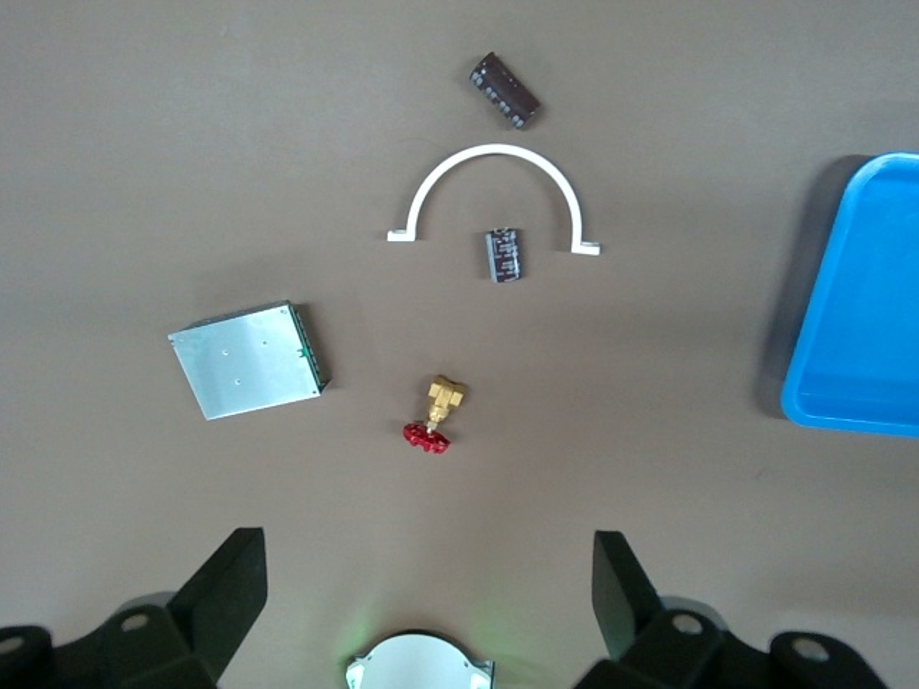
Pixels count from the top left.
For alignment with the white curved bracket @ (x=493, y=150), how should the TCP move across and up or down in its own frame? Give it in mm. Right 36 millimeters, up 211 millimeters.
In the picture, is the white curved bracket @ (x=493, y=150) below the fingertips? No.
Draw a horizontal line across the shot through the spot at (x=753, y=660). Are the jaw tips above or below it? Above.
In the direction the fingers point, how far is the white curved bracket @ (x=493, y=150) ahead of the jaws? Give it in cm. 34.9 centimeters.
